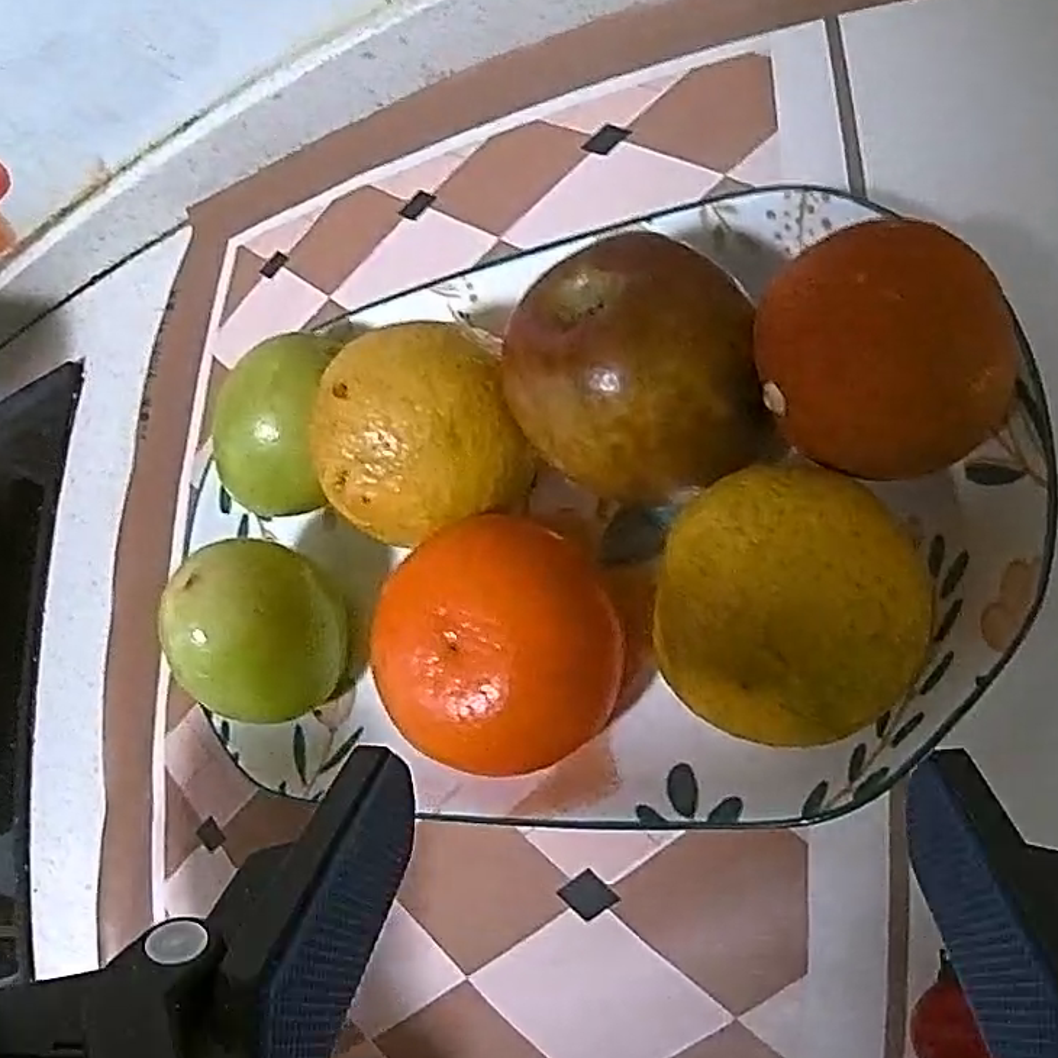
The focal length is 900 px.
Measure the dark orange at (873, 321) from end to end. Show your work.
Physical size ~ 5.0 cm
Edge pixels: (831, 234), (944, 469)
Apparent size = sqrt((944 - 831)**2 + (469 - 234)**2) = 261 px
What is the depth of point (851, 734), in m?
0.171
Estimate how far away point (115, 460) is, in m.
0.378
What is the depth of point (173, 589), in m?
0.225
